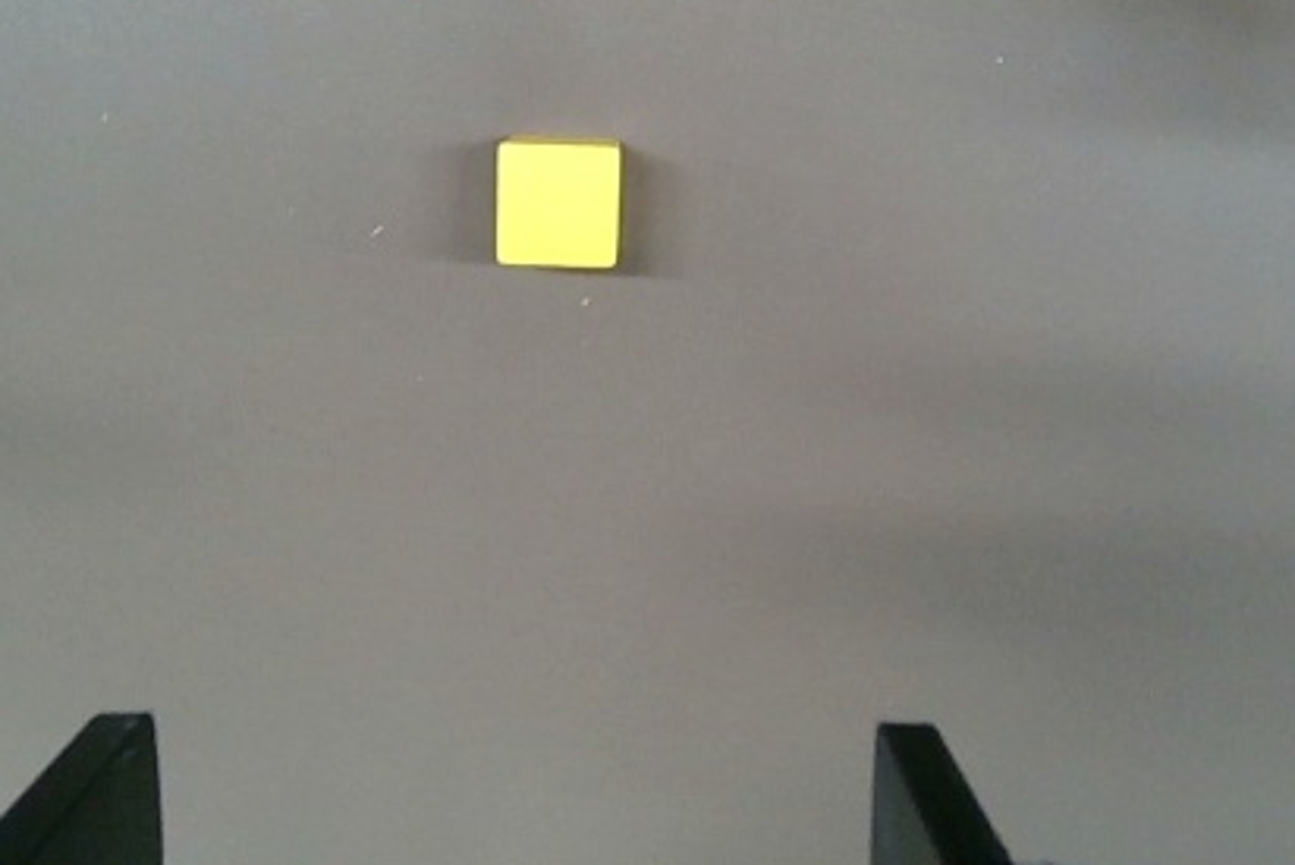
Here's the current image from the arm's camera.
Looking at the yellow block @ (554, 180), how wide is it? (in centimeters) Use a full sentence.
Width-wise, the yellow block @ (554, 180) comes in at 5.0 centimeters.
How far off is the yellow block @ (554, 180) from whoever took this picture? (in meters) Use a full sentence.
In camera coordinates, the yellow block @ (554, 180) has a depth of 0.495 meters.
